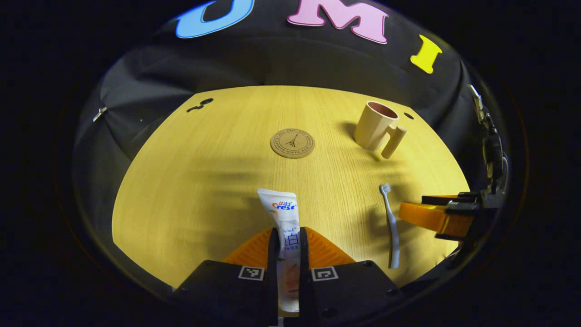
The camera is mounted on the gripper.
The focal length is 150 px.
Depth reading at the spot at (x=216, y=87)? ~47.5 cm
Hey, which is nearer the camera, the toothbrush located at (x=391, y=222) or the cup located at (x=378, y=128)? the toothbrush
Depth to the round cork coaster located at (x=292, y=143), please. ~30.1 cm
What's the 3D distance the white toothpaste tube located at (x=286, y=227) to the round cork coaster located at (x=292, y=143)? ~21.4 cm
